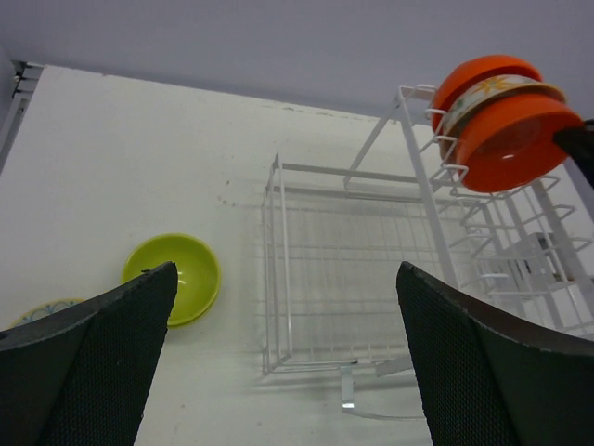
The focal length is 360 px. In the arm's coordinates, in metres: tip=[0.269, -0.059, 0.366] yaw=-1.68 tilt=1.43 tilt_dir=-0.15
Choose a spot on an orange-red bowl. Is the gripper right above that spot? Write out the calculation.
Orange-red bowl: pixel (506, 148)
Spot straight below the gripper: (217, 401)
Gap right in the image ≈ 0.236 m
Gap up in the image ≈ 0.199 m
Image right, in the arm's axes = (cos(yaw), sin(yaw)) = (cos(-1.68), sin(-1.68)) = (-0.109, -0.994)
Image up, in the arm's axes = (-sin(yaw), cos(yaw)) = (0.994, -0.109)
Move = gap right · image right + gap up · image up = 0.236 · (-0.109, -0.994) + 0.199 · (0.994, -0.109) = (0.172, -0.256) m
Goal = tip + move = (0.269, -0.059) + (0.172, -0.256) = (0.441, -0.315) m
Length of the move = √(0.172² + (-0.256)²) = 0.308 m
Lined up (within 0.02 m)? 0.308 ≥ 0.02, so no
